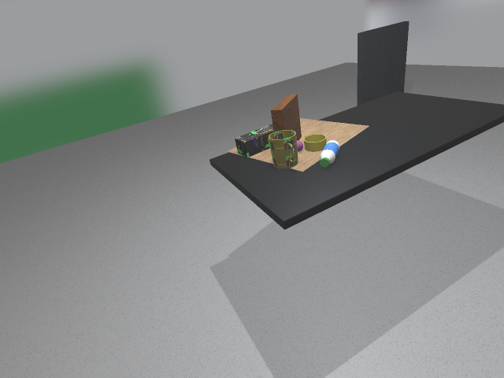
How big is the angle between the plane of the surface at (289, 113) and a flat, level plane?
about 90°

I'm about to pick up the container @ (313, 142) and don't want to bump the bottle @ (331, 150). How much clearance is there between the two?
about 3.0 cm

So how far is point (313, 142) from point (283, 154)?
about 23.3 cm

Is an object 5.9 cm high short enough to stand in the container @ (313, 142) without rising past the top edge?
no

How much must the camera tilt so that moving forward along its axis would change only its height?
about 61°

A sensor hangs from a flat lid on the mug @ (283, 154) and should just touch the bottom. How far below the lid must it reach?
about 10.8 cm

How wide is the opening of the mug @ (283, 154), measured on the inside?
about 8.8 cm

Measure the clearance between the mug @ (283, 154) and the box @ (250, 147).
about 11.9 cm

